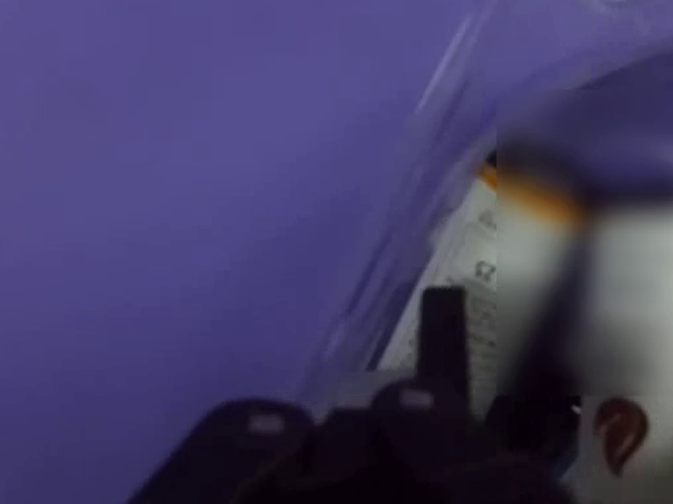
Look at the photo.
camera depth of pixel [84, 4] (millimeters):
185
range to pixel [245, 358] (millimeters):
210
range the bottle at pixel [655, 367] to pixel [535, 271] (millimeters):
27
